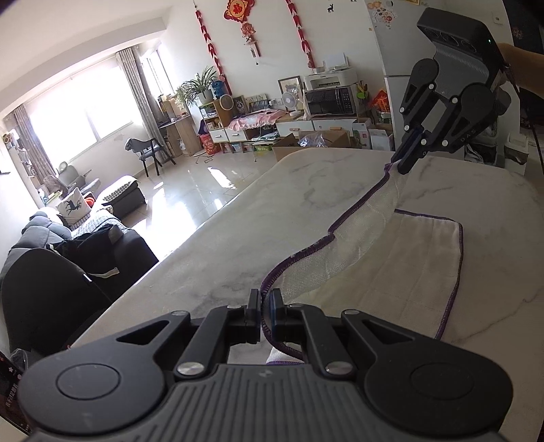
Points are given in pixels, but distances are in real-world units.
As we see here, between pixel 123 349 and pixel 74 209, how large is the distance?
3.190 m

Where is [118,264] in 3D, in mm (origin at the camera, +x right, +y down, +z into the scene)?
(-636, 132, 959)

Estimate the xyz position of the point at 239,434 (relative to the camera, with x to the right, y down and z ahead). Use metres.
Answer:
(-0.005, 0.038, 0.037)

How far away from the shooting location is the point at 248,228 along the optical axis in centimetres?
42.7

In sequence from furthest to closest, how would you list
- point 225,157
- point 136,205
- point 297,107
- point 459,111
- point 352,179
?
point 225,157, point 136,205, point 297,107, point 352,179, point 459,111

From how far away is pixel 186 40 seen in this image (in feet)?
9.269

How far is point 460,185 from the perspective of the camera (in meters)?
0.330

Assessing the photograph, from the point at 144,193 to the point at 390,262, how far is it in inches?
147.95

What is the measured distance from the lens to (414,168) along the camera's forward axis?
412 millimetres

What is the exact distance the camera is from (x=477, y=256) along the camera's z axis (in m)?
0.226

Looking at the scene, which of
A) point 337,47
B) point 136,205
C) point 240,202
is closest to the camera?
point 240,202

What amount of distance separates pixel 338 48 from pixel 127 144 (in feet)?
11.696

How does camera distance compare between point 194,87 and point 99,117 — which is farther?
point 99,117

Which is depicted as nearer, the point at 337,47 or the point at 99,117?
the point at 337,47

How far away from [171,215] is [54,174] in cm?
288.1

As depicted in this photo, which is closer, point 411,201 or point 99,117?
point 411,201

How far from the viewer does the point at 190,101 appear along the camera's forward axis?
11.088ft

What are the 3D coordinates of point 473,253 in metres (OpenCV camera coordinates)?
(0.257, 0.024, 0.232)

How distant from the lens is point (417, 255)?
0.851 feet

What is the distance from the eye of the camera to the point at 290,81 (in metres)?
2.379

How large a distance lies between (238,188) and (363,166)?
204.1 centimetres

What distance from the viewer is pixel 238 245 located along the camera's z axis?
0.397m

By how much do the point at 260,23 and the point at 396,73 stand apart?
1.765 meters
